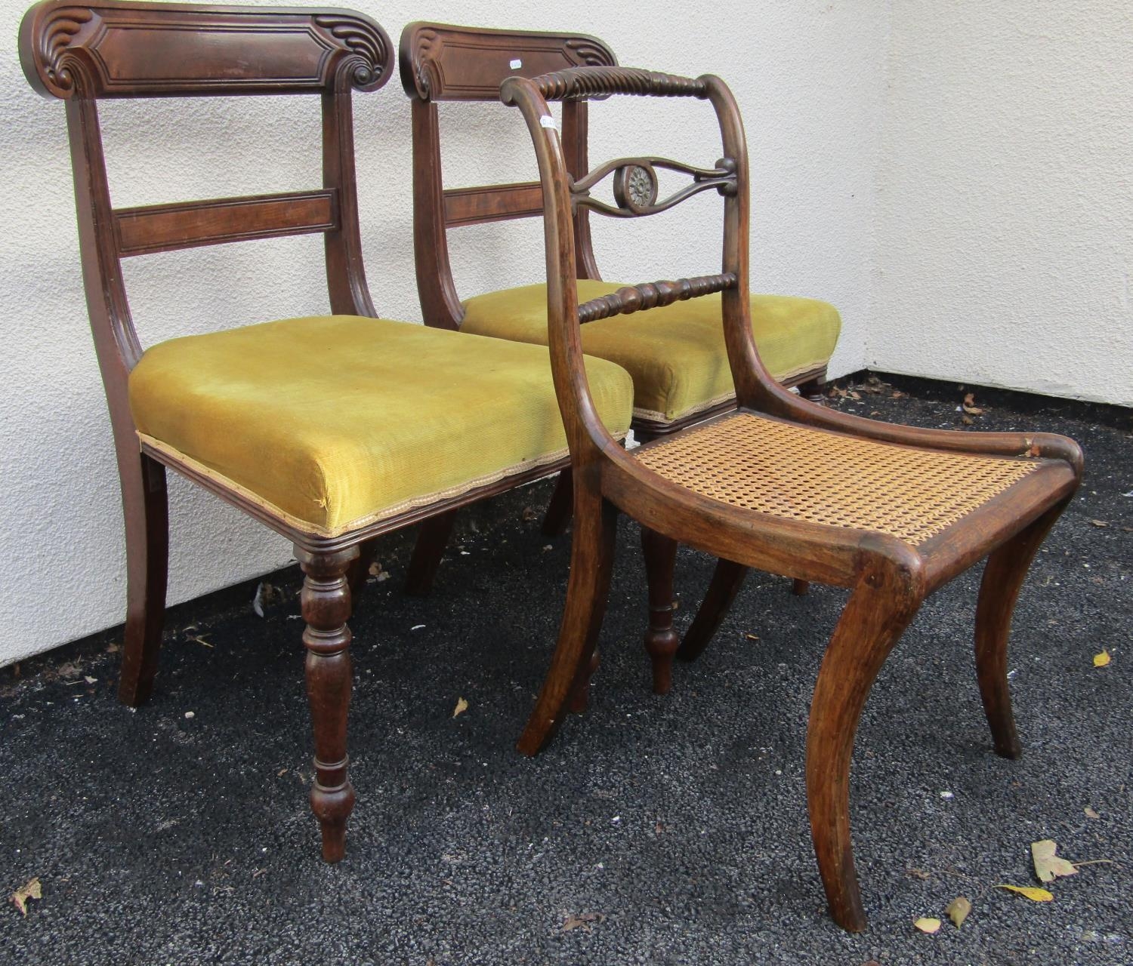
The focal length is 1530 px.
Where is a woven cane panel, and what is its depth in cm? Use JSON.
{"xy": [831, 475], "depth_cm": 174.6}
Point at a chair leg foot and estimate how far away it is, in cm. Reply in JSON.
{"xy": [841, 724], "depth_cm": 160.1}
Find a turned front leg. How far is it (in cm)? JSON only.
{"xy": [328, 687], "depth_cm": 167.1}
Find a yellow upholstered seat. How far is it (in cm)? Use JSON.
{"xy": [357, 411], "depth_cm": 166.1}
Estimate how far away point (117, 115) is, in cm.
204.3
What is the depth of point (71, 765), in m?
1.942
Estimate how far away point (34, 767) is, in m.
1.938
